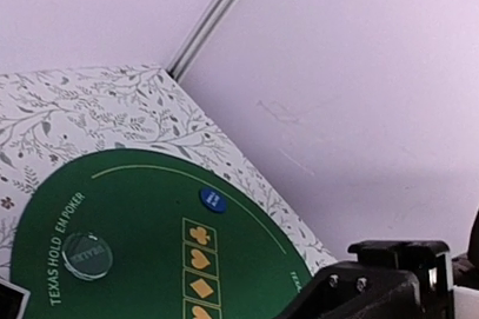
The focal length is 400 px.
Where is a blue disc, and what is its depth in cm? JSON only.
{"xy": [211, 198], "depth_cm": 64.2}
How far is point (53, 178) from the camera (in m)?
0.482
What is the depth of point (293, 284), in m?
0.635
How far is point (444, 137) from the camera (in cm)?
63.9
